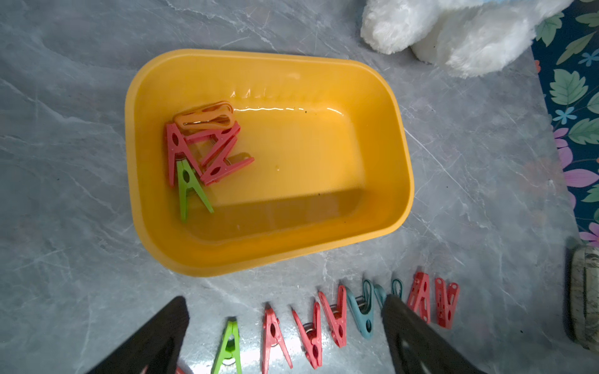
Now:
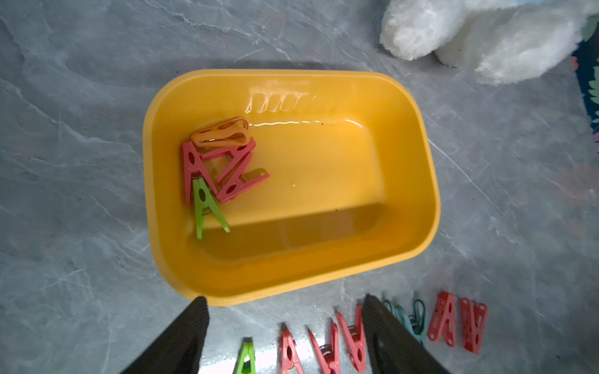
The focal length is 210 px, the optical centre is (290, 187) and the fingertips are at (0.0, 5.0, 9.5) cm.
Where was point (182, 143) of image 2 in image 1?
[165, 124]
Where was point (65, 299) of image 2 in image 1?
[41, 280]
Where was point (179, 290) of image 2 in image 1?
[164, 263]
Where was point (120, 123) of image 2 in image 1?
[101, 104]
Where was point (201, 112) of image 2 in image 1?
[185, 95]
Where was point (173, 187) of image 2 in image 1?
[157, 168]
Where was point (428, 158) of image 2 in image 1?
[403, 145]
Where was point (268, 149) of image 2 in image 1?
[253, 133]
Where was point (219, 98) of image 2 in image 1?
[202, 80]
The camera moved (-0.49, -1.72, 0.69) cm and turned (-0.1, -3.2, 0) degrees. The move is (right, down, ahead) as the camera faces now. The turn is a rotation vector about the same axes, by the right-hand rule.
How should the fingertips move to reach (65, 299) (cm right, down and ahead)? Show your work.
In image 1: (41, 280)
Lens distortion: small
With the camera's turn undone = (41, 280) rotated by (0.1, 3.2, 0) degrees = (68, 274)
Disparity in y = 274 − 299 = -25 px
Pixels from centre = 274 − 187 = 87 px
Depth = (focal length × move down − pixels from centre × move ahead) / disparity = (210 × (-1.72) − 87 × 0.69) / (-25) = (-361.2 − 60.03) / (-25) = -421.23 / (-25) = 16.8 cm
Right of the camera ≈ -18.1 cm
Down from the camera ≈ 8.5 cm
From the fingertips = (right, down, depth) − fingertips = (-18.1, 8.5, 16.8) − (0.0, 5.0, 9.5) = (-18.1, 3.5, 7.3) cm
Between the fingers? no
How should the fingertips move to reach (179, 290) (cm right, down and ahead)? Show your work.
In image 1: (164, 263)
Lens distortion: small
With the camera's turn undone = (164, 263) rotated by (0.1, 3.2, 0) degrees = (180, 260)
Disparity in y = 260 − 290 = -30 px
Pixels from centre = 260 − 187 = 73 px
Depth = (focal length × move down − pixels from centre × move ahead) / disparity = (210 × (-1.72) − 73 × 0.69) / (-30) = (-361.2 − 50.37) / (-30) = -411.57 / (-30) = 13.7 cm
Right of the camera ≈ -7.2 cm
Down from the camera ≈ 6.3 cm
From the fingertips = (right, down, depth) − fingertips = (-7.2, 6.3, 13.7) − (0.0, 5.0, 9.5) = (-7.2, 1.3, 4.2) cm
Between the fingers? no
